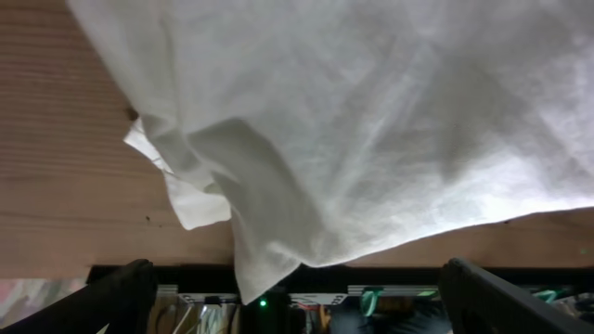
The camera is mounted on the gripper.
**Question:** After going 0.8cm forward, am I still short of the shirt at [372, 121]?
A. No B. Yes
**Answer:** B. Yes

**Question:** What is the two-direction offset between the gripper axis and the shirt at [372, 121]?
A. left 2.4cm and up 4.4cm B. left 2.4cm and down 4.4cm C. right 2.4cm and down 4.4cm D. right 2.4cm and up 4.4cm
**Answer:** D. right 2.4cm and up 4.4cm

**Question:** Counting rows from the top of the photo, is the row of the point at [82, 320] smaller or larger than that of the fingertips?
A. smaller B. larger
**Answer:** B. larger

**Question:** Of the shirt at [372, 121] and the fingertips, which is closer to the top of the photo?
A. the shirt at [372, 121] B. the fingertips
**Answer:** A. the shirt at [372, 121]

